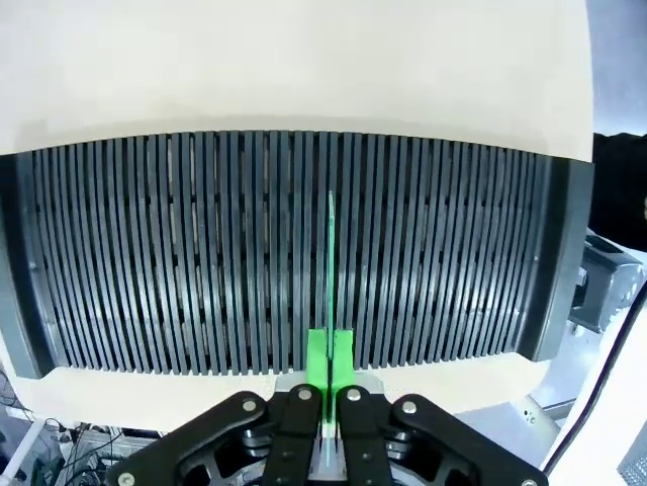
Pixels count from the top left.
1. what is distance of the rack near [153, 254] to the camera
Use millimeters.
approx. 232 mm
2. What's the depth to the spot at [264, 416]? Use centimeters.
approx. 9.5 cm
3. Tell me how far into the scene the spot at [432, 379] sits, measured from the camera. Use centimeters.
approx. 31.6 cm
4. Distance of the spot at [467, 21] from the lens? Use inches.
approx. 9.1 in
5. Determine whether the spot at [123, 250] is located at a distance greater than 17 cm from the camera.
yes
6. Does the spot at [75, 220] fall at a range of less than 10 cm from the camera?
no
